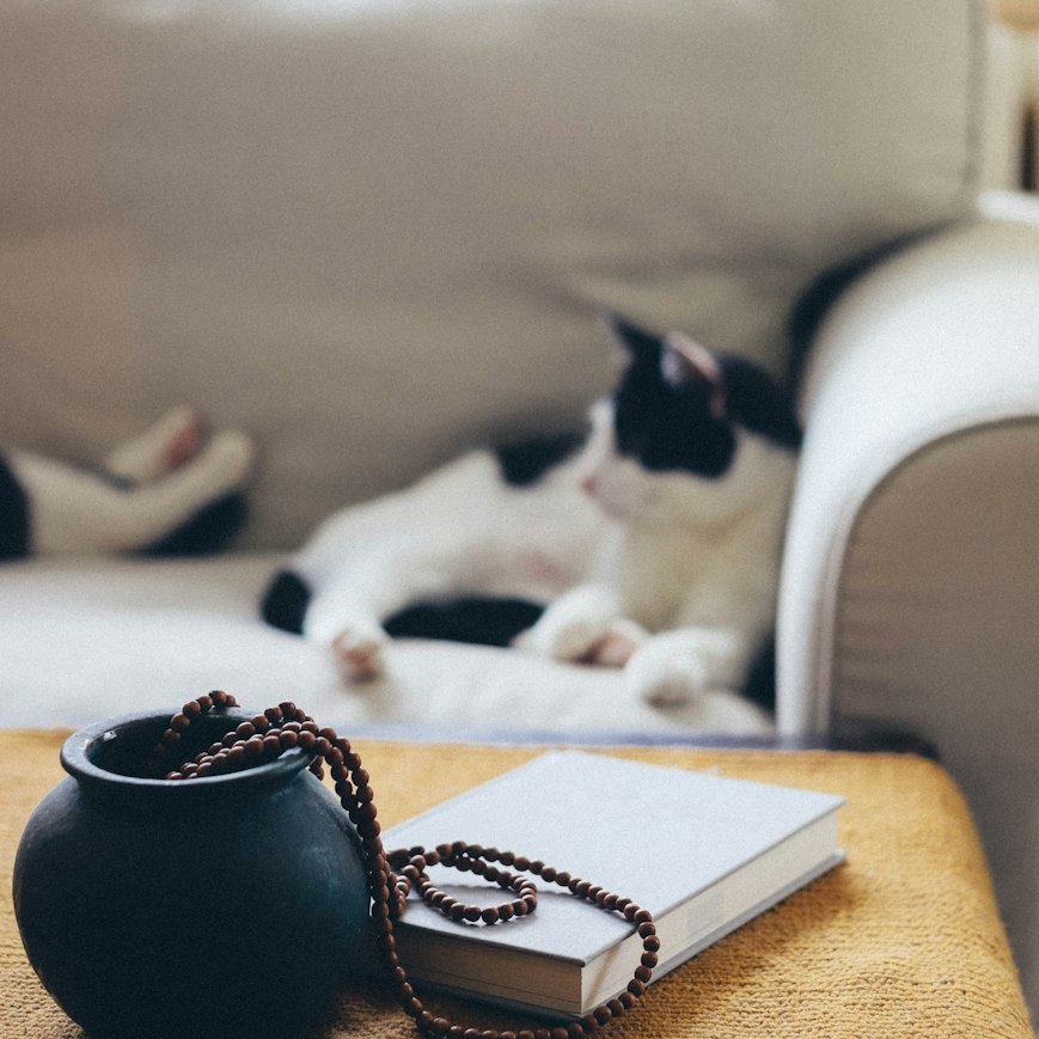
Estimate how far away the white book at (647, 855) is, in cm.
62.2
